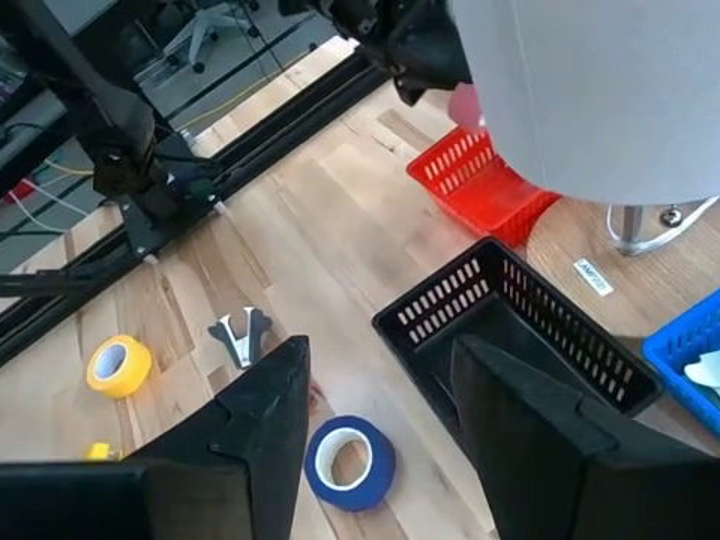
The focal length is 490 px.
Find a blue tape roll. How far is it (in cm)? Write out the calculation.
Position in the image: (354, 497)
Edge pixels: (332, 502), (368, 423)
Apparent span = √((368 − 332)² + (502 − 423)²) = 87 px
Real span ≈ 5.7 cm
Depth = focal length × real span ÷ apparent span = 490 × 5.7 ÷ 87 = 32.1 cm
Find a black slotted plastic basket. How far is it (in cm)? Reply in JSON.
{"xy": [485, 297], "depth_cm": 38.2}
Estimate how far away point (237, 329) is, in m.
0.481
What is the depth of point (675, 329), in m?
0.272
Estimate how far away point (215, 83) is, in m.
2.783
